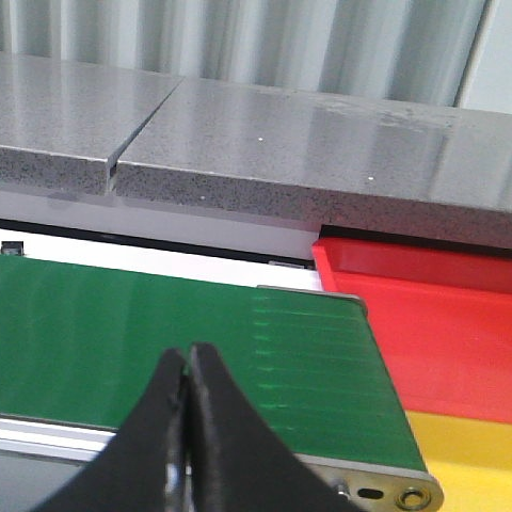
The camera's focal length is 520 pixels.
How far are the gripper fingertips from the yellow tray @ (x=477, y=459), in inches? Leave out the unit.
12
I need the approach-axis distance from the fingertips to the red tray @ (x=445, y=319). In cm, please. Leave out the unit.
34
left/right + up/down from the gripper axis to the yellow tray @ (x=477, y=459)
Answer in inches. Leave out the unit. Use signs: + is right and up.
(7, -7)
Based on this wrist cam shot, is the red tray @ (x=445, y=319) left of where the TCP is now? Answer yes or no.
no
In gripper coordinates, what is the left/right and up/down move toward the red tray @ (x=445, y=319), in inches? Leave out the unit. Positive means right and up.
(9, -7)
